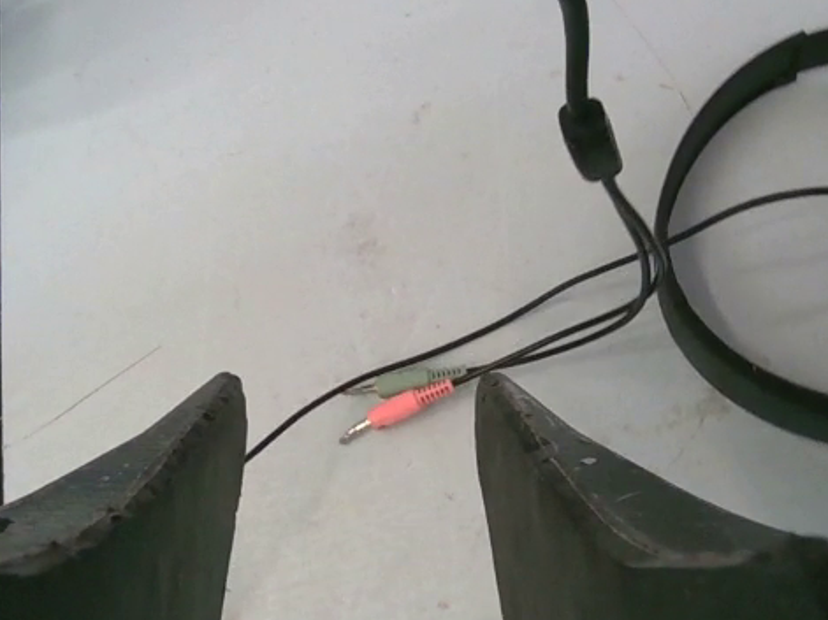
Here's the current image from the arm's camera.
you're the gripper. is the pink plug @ (399, 410) less than 5.5 cm from your fingertips? Format: JSON
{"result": false}
